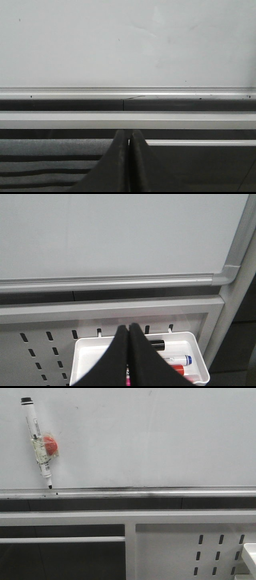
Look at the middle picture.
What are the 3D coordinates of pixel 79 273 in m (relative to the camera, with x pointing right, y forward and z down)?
(-0.063, 0.250, -0.016)

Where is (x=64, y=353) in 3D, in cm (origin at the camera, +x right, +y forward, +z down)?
(-12.2, 36.9, 12.7)

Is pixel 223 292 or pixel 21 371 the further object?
pixel 21 371

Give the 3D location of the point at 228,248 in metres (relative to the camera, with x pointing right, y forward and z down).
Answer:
(0.125, 0.249, -0.047)

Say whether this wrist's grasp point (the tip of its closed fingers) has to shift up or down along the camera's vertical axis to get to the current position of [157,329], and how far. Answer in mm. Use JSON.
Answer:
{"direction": "down", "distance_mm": 44}

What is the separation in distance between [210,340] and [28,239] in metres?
0.32

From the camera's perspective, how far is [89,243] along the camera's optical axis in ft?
0.74

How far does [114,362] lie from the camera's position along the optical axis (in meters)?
0.07

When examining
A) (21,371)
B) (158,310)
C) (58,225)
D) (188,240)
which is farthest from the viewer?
(21,371)

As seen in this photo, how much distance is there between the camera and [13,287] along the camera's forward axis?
242 millimetres

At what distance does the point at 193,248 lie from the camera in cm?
24.7

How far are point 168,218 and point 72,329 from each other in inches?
8.72

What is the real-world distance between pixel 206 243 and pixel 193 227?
29 mm

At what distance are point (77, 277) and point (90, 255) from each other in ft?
0.12

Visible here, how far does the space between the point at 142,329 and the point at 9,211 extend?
0.25 metres

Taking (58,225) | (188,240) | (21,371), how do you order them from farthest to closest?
(21,371), (188,240), (58,225)

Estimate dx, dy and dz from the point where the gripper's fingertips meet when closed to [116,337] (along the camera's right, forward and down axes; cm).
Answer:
(-0.7, -2.1, -0.7)

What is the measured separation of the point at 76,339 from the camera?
1.101 feet

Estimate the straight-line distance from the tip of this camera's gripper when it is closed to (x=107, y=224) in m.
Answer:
0.14

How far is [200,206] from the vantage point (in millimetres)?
215

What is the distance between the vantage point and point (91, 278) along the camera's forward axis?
253 mm

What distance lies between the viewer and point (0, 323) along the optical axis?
0.961ft

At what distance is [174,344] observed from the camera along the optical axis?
1.111 ft

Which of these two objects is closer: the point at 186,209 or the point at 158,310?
the point at 186,209

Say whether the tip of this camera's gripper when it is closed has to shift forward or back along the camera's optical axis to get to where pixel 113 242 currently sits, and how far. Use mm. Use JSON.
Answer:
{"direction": "forward", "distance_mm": 112}

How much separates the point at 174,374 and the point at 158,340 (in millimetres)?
285

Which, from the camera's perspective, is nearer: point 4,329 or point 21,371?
point 4,329
